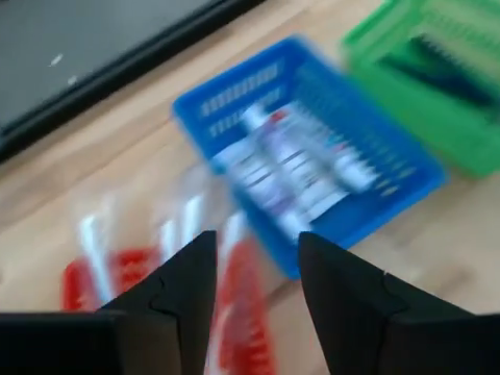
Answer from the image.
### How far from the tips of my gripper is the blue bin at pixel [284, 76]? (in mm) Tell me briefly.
205 millimetres away.

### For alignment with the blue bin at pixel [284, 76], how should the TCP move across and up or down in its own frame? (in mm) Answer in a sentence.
Go 35 millimetres right and 49 millimetres up.

